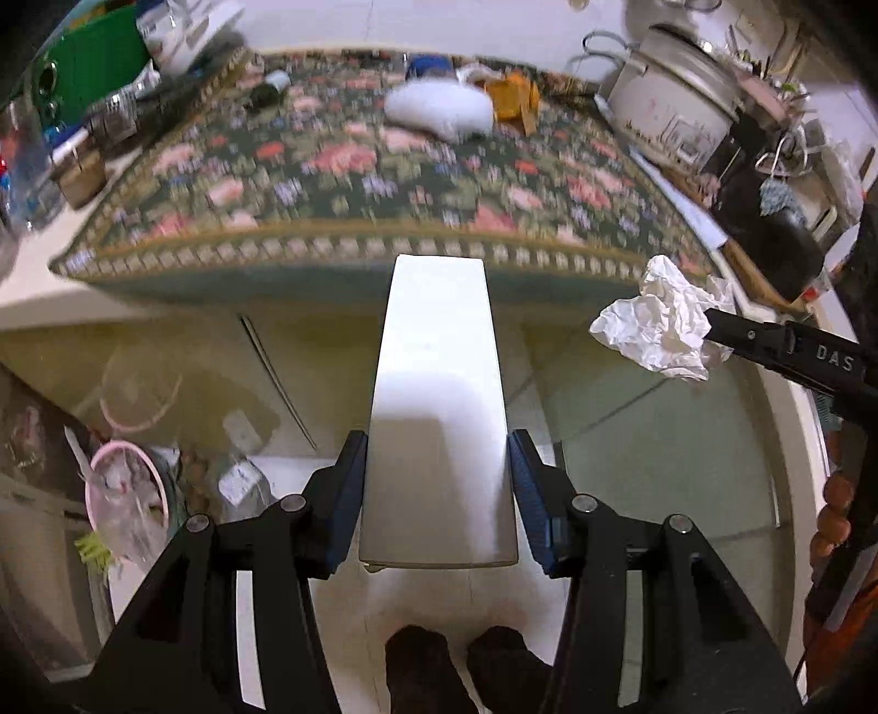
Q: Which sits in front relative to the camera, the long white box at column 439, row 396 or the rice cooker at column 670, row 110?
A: Closer: the long white box
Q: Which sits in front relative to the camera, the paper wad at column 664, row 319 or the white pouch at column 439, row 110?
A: Closer: the paper wad
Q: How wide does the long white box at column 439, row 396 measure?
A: Maybe 5.1cm.
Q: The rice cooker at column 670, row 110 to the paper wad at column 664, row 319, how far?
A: About 52.7cm.
